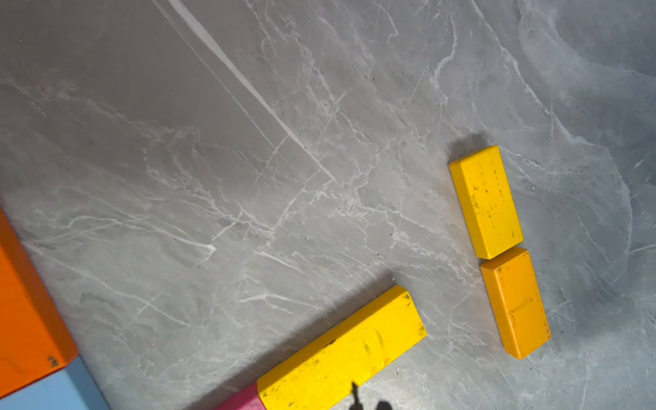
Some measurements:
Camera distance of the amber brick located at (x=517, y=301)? 21.0 cm from the camera.
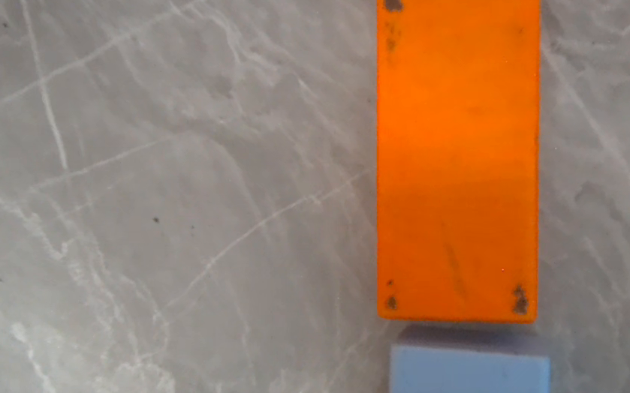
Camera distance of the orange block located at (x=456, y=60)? 8.6 cm from the camera.
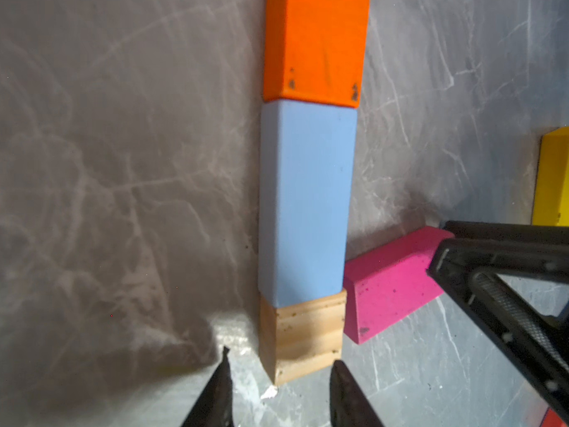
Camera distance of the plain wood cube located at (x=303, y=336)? 9.9 cm from the camera.
